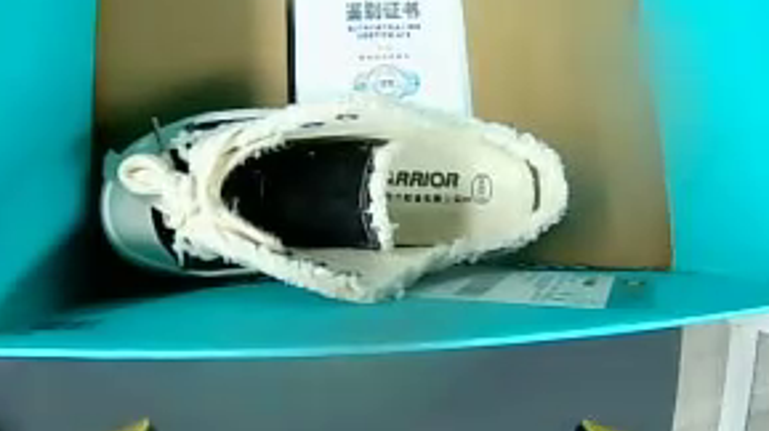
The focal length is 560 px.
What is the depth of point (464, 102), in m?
0.346
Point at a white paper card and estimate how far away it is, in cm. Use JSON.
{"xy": [376, 33], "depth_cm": 34.6}
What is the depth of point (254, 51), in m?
0.345
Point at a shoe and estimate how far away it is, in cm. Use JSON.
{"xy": [352, 198], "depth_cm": 26.4}
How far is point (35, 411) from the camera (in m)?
0.348
